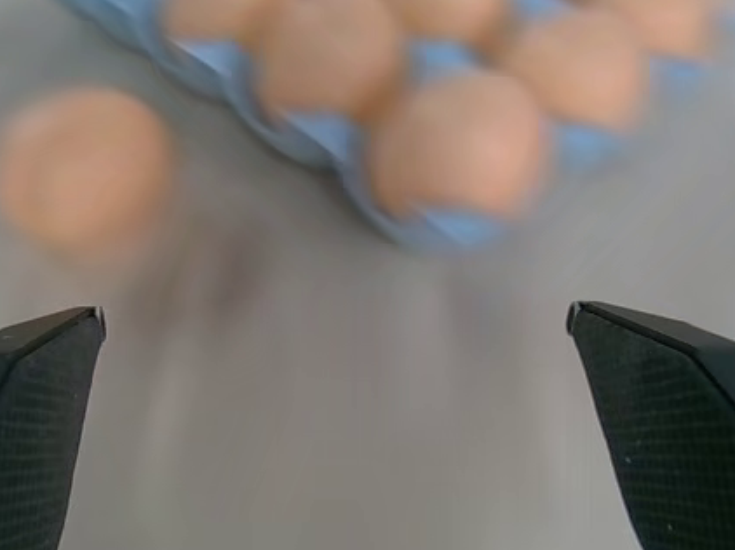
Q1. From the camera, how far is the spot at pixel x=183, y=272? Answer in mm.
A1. Depth: 191 millimetres.

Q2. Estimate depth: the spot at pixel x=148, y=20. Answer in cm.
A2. The depth is 21.7 centimetres.

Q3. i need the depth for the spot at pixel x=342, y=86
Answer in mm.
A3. It's roughly 181 millimetres from the lens.

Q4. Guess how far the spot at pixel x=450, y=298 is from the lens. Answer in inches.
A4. 7.4 inches or so.

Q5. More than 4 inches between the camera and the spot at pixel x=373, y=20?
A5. yes

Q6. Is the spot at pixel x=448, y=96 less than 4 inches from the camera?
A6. no

